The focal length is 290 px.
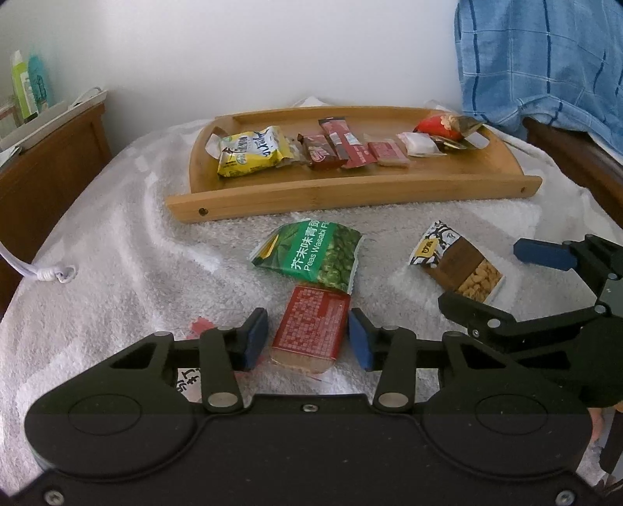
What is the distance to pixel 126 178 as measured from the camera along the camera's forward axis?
33.0 centimetres

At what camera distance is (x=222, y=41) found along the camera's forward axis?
1.544 feet

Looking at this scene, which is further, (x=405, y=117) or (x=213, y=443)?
(x=405, y=117)

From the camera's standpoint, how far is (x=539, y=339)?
0.095 m

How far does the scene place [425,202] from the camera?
24.6 centimetres

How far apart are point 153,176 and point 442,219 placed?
0.317 m

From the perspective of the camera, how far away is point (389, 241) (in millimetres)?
213

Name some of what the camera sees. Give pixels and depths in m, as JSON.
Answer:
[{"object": "red pack", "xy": [312, 327], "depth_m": 0.155}, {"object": "green peas", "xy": [312, 253], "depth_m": 0.182}, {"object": "towel", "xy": [117, 249], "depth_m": 0.221}]

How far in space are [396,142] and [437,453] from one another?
0.341m

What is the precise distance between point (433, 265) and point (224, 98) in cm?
57.2

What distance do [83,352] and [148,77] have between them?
59.3 centimetres

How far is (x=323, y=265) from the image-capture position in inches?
6.91

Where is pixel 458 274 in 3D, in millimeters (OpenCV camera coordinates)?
(97, 18, 173)

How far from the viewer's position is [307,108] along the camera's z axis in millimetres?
406

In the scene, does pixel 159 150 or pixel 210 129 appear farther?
pixel 159 150

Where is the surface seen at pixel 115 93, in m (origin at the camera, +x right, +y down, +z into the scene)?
(-0.447, -0.352, 0.489)

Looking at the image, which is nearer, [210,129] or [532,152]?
[210,129]

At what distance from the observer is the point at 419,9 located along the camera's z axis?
0.440 meters
